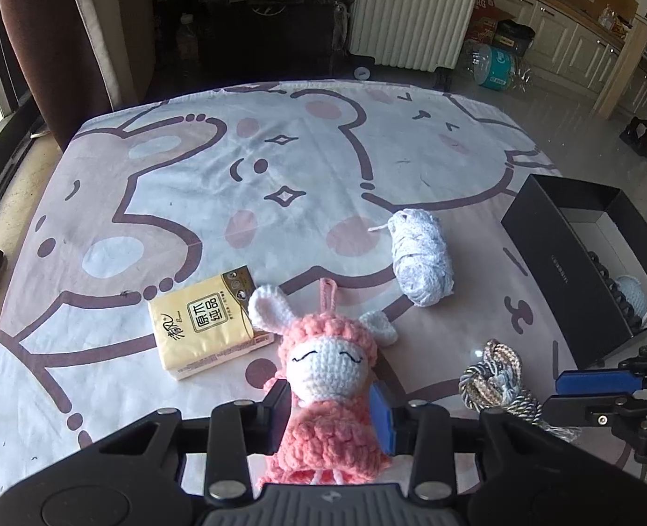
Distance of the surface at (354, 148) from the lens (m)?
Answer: 0.380m
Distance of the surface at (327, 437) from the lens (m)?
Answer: 0.134m
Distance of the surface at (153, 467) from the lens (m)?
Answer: 0.059m
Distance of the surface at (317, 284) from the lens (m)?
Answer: 0.260m
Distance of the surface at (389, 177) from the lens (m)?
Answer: 0.353m
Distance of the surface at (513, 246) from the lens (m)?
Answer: 0.313m
